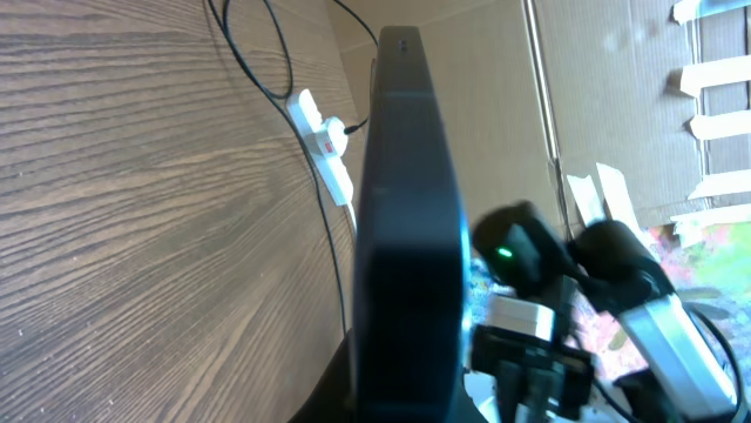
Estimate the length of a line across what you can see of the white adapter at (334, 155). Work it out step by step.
Actual span ~ 19.5 cm
Edge pixels: (302, 91), (352, 191)
Span in the image = sqrt((352 - 302)**2 + (191 - 91)**2) = 112 px
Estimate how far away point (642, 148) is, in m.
0.87
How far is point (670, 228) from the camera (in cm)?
90.8
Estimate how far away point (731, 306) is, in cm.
93.1
